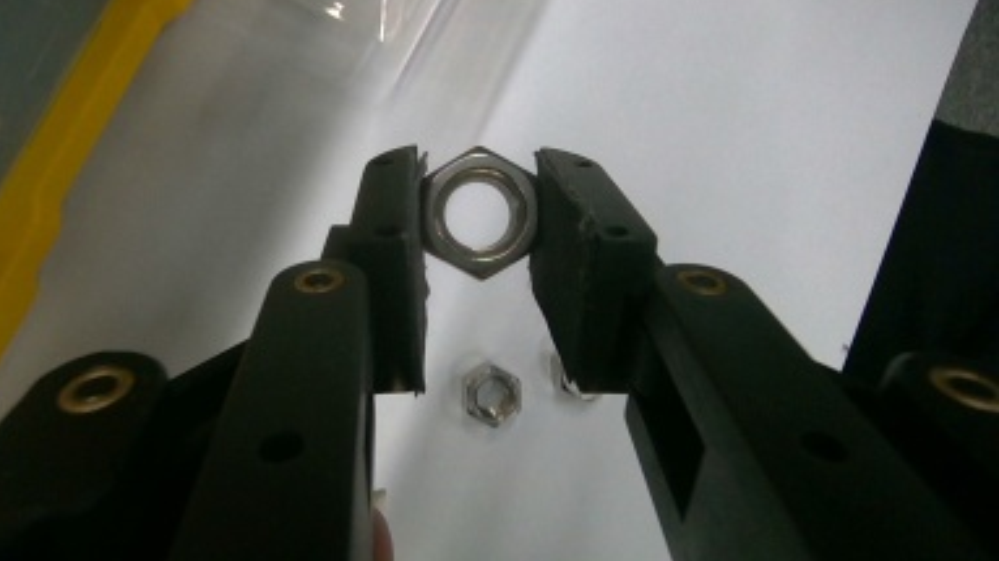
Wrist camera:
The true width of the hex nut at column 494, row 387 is 2.1 cm.
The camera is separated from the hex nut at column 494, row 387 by 21.7 cm.
